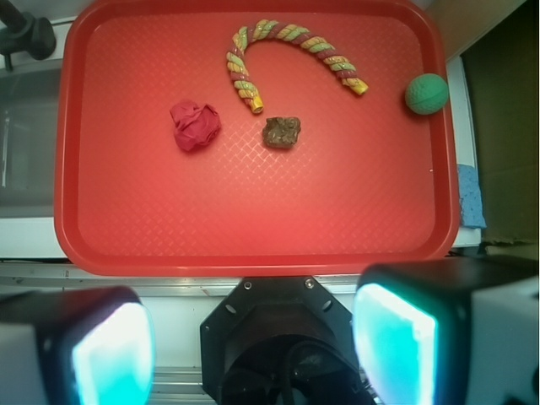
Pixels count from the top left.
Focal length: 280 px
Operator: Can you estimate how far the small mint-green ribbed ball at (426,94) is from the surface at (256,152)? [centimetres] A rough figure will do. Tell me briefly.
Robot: Around 18 cm.
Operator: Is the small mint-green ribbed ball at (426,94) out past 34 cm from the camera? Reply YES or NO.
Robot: NO
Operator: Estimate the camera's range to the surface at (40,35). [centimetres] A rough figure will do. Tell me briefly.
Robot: 27 cm from the camera.
